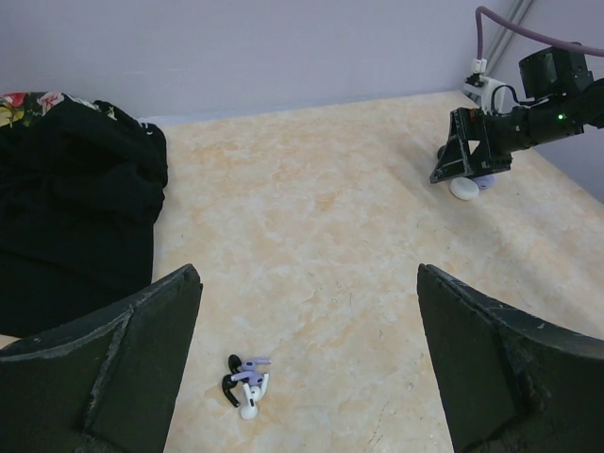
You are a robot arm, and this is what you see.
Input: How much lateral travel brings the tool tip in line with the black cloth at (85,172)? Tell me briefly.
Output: Around 27.9 cm left.
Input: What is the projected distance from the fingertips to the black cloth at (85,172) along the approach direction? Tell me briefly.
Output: Roughly 26.0 cm.
